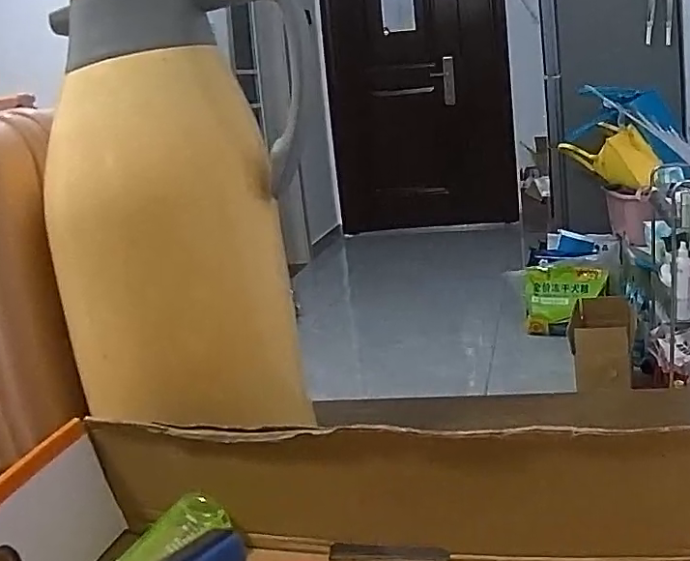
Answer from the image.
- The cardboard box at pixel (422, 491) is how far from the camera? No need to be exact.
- 30 centimeters
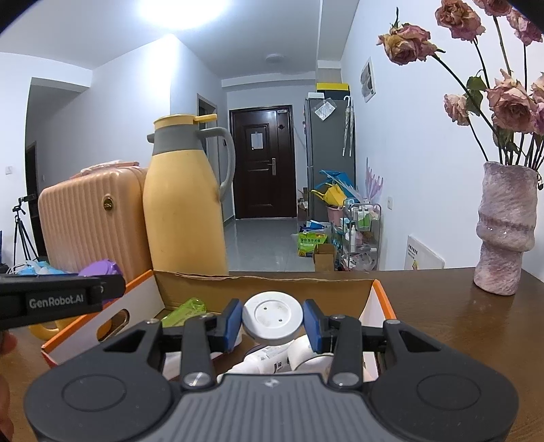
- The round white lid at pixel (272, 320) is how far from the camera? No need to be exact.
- 14 centimeters
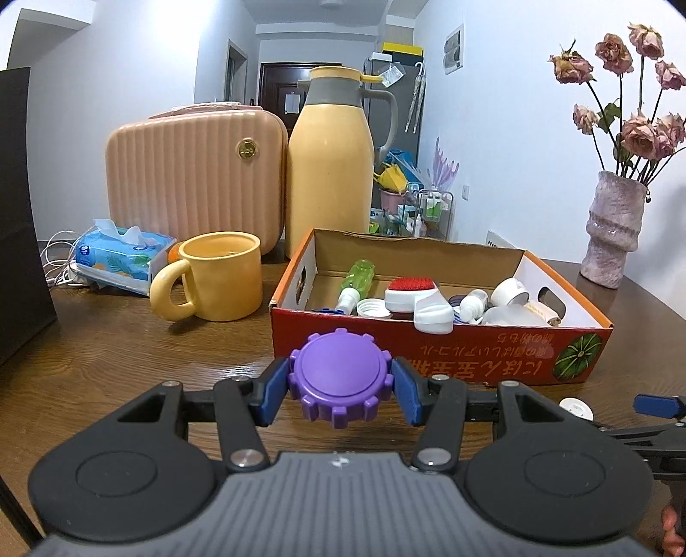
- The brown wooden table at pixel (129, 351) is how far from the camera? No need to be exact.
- 27 centimeters
